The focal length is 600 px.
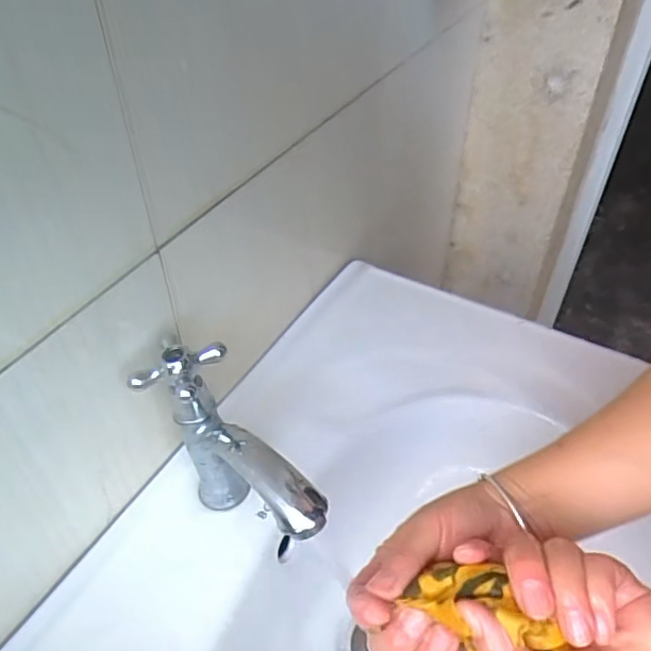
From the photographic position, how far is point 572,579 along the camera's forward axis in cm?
28.0

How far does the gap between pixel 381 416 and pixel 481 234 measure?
0.493 m

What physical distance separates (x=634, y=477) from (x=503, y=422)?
0.592 ft

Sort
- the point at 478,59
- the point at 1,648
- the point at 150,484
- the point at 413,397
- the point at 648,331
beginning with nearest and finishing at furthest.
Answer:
the point at 1,648, the point at 150,484, the point at 413,397, the point at 478,59, the point at 648,331

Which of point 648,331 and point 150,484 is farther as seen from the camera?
point 648,331

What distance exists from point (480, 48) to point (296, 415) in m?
0.524

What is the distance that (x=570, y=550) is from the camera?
29.0cm

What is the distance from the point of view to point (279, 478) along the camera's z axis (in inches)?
13.40

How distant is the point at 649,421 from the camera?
0.327m

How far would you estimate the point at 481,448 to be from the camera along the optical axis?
0.503m

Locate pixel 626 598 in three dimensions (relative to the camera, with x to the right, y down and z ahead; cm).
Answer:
(14.3, 13.0, 28.7)

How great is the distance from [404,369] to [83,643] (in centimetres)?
31.9

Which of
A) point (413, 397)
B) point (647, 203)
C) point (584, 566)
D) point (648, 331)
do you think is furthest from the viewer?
point (647, 203)

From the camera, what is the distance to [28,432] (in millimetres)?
342

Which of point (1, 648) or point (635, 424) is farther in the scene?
point (1, 648)

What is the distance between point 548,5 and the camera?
26.53 inches

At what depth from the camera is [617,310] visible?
4.730 feet

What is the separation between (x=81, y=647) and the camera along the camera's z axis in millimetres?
378

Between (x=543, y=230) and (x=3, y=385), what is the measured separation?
2.447 feet

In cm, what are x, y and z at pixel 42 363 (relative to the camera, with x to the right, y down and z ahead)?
(-15.6, 2.1, 33.0)

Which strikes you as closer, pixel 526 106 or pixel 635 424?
pixel 635 424

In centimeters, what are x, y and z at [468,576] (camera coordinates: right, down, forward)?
(7.1, 12.4, 29.8)

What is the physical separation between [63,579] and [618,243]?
1.553 m
